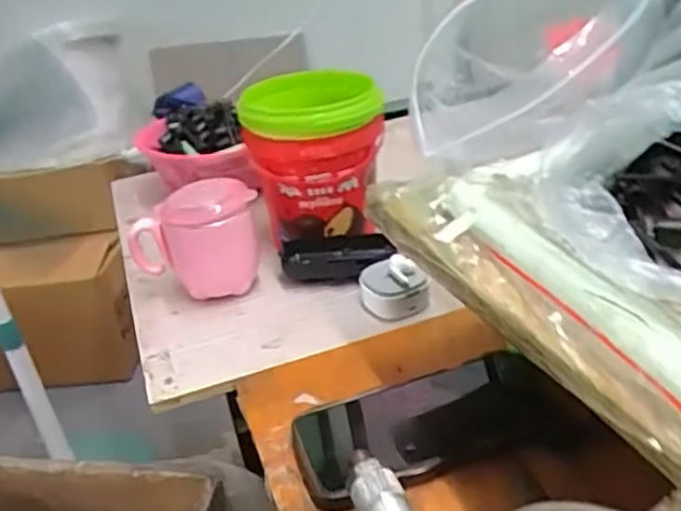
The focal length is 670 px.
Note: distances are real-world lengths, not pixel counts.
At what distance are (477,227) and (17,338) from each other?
1.038 metres

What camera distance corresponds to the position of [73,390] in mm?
1732

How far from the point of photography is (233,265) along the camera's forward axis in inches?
23.38

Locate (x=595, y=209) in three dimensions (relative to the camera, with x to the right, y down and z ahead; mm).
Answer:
(131, -24, 343)

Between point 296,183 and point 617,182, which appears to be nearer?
point 617,182

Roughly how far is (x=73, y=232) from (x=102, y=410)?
0.466 m

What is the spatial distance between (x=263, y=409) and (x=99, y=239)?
1.314 meters

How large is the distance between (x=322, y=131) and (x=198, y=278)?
0.176 meters

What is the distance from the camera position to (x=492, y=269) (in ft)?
1.136

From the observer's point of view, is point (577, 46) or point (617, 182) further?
point (577, 46)

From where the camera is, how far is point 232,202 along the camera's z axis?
581mm

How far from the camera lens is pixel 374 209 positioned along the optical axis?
0.447 m

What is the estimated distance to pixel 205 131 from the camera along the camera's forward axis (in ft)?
2.588

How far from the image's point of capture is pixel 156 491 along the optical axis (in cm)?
81.1

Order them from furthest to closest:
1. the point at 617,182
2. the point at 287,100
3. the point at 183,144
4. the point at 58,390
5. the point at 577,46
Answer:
the point at 58,390
the point at 183,144
the point at 287,100
the point at 577,46
the point at 617,182

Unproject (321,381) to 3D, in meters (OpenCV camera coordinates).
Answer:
(-0.014, 0.097, 0.511)

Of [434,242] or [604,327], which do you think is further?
[434,242]

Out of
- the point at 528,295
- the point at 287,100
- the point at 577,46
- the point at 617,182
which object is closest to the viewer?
the point at 528,295

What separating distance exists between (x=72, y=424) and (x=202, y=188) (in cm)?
139.0

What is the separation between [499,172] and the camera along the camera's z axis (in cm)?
41.9

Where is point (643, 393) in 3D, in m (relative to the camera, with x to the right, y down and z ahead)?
(0.112, 0.051, 0.248)

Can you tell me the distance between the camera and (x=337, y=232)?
643 mm

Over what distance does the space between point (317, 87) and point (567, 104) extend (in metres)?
0.256
